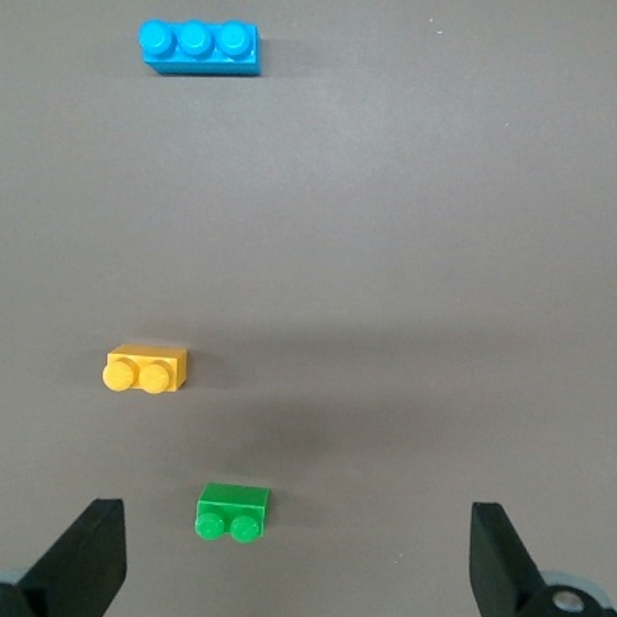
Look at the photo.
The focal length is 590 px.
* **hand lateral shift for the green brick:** left 0.090 metres
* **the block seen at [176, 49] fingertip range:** 0.425 metres
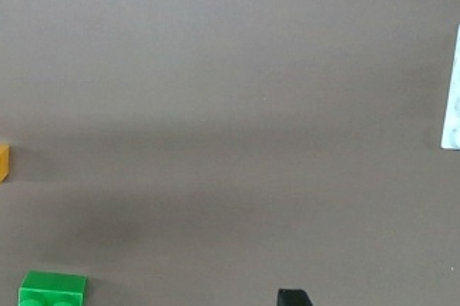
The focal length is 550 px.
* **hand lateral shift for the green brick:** left 0.090 metres
